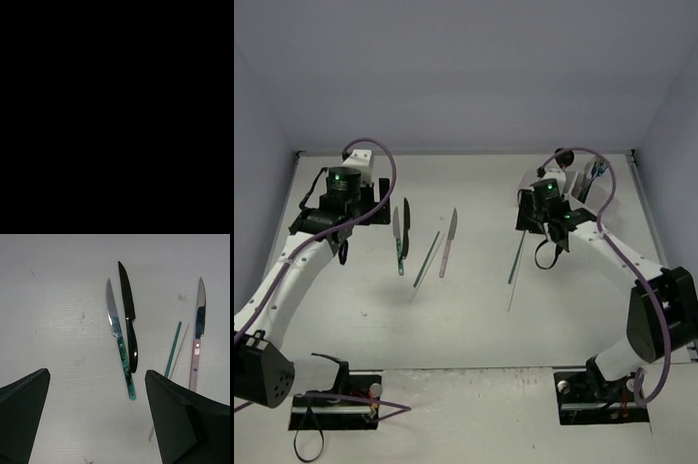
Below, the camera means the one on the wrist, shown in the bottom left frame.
Input: How far is the knives at (120, 344) in front of your fingers, counting only the direction they point, in inches? Round it. Write numbers in words.
Output: six inches
Input: Is the target, the knives at (120, 344), left or right of where the fingers are?
Output: right
